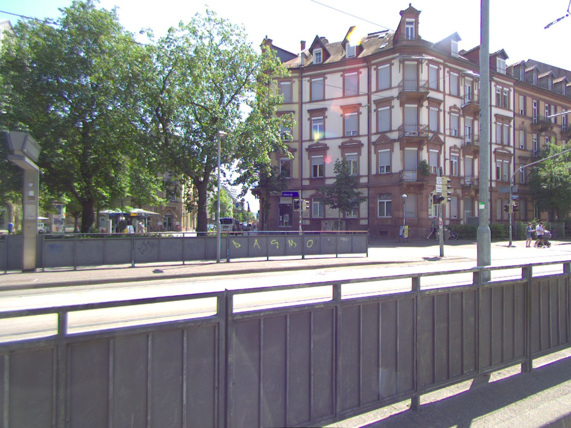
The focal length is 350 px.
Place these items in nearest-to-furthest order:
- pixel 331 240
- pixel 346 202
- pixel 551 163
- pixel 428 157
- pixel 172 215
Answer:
pixel 331 240 → pixel 346 202 → pixel 428 157 → pixel 551 163 → pixel 172 215

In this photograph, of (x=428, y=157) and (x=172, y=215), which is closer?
(x=428, y=157)

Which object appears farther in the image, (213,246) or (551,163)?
(551,163)

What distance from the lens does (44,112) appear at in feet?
65.1

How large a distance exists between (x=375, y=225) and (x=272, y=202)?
1034 cm

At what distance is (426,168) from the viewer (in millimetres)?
28522

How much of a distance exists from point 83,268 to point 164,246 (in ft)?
7.00

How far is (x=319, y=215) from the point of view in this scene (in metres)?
33.4

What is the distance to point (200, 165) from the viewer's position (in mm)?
22675

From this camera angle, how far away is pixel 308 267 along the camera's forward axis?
11.0m

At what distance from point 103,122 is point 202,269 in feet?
33.3

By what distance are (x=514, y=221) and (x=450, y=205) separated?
5341mm

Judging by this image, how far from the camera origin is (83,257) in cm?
1014

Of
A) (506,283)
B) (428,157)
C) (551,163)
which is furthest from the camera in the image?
(551,163)

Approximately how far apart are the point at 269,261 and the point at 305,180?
23737mm

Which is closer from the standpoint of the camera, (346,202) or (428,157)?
(346,202)

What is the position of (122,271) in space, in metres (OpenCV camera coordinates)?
(-4.11, 1.41, 9.22)

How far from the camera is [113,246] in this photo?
1046 cm

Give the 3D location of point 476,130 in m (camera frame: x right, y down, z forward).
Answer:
(1.71, -0.72, 3.04)

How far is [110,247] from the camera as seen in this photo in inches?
410

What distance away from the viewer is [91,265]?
10.5 m

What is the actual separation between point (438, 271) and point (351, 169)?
23.6 meters

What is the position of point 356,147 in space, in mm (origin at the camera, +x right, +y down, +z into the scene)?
(6521, -5866, 31923)
